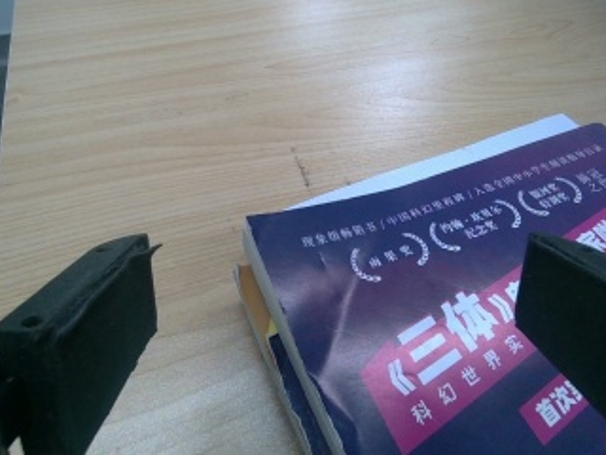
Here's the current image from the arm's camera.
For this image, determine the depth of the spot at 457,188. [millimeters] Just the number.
169
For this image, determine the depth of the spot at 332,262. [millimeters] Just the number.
140
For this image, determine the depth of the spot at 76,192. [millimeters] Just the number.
200
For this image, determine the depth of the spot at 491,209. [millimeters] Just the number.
163
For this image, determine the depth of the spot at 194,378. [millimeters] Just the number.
149
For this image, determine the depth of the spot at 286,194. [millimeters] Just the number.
206
